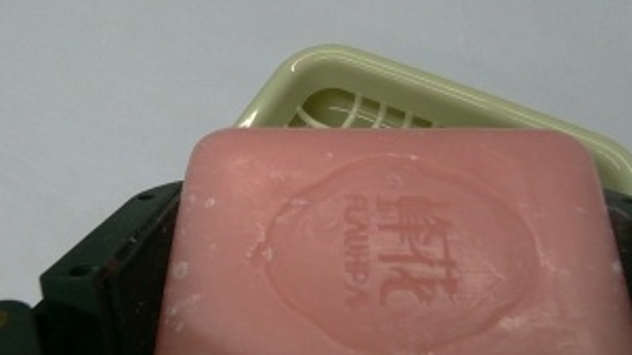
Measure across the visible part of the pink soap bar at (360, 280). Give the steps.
Actual span ≈ 7.2 cm
Edges: (166, 280), (622, 280)
Apparent span = 622 − 166 = 456 px
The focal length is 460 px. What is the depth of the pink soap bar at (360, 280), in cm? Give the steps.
Distance = focal length × actual span / apparent span = 460 × 7.2 / 456 = 7.3 cm
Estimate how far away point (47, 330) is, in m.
0.064
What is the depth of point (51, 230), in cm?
17.7
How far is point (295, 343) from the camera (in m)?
0.066
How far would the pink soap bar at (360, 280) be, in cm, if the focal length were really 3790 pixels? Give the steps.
Distance = focal length × actual span / apparent span = 3790 × 7.2 / 456 = 59.8 cm
